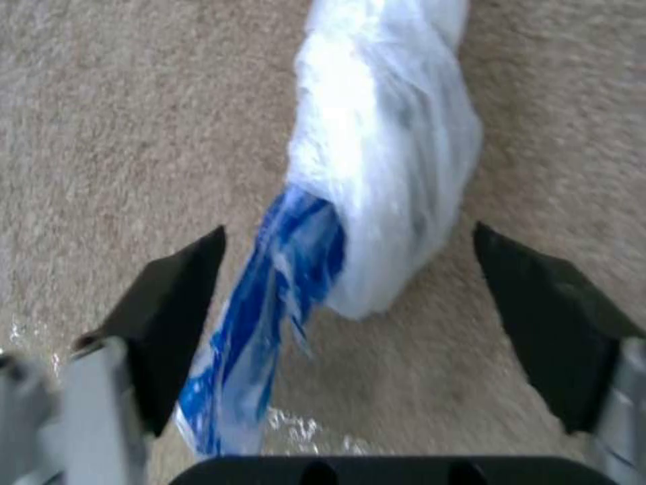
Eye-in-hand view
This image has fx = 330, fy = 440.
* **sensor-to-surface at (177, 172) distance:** 5 in
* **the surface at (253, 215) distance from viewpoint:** 5 in
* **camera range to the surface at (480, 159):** 5 in
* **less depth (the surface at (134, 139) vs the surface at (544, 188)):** the surface at (544, 188)
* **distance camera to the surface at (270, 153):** 5 in
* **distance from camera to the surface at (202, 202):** 5 in
